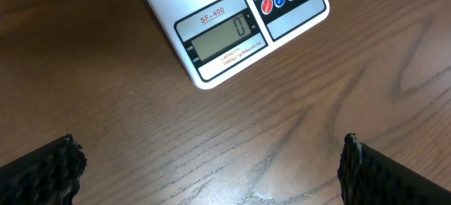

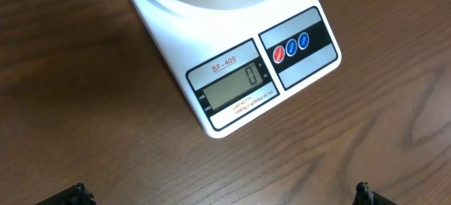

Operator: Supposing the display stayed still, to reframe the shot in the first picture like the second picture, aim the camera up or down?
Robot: up
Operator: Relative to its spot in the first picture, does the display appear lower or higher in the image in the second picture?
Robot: lower
